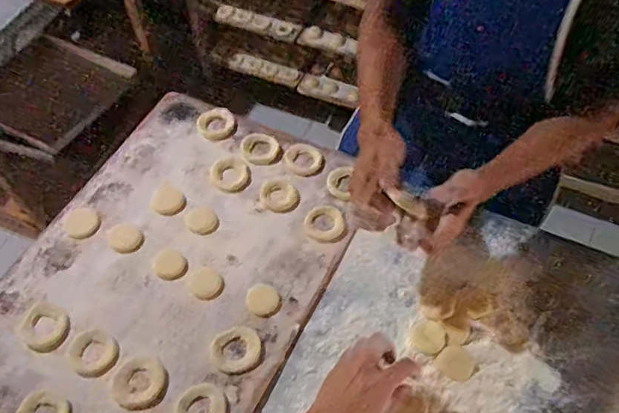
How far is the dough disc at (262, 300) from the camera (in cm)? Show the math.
Edges: (245, 300), (280, 300)
Physical size ~ 5.0 cm
Size in the image = 280 - 245 = 35 px
Focal length ~ 480 px
Distance = focal length * physical size / size in the image = 480 * 5.0 / 35 = 68.6 cm
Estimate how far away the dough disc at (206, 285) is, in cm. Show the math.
Edges: (188, 283), (224, 283)
Physical size ~ 5.0 cm
Size in the image = 224 - 188 = 36 px
Distance = focal length * physical size / size in the image = 480 * 5.0 / 36 = 66.7 cm
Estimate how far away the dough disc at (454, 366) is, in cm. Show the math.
Edges: (442, 349), (470, 377)
Physical size ~ 5.1 cm
Size in the image = sqrt((470 - 442)**2 + (377 - 349)**2) = 40 px
Distance = focal length * physical size / size in the image = 480 * 5.1 / 40 = 61.2 cm
